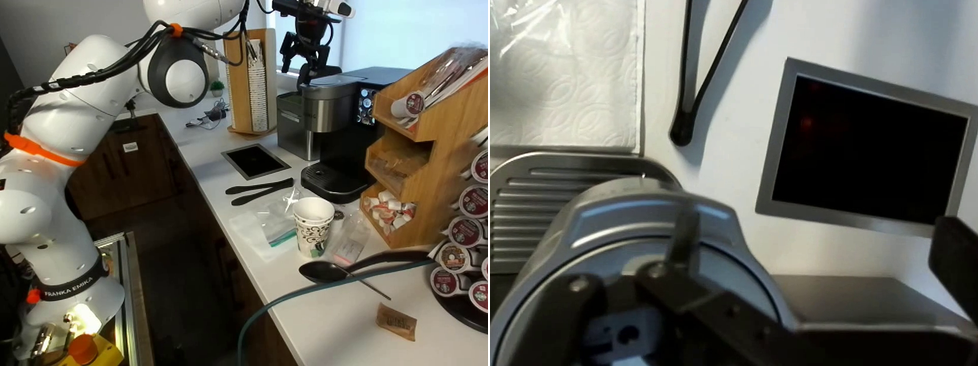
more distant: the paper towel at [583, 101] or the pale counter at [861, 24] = the pale counter
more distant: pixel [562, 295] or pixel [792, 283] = pixel [792, 283]
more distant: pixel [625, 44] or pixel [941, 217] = pixel [625, 44]
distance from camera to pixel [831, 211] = 0.536 m
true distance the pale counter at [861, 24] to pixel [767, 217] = 0.247 m
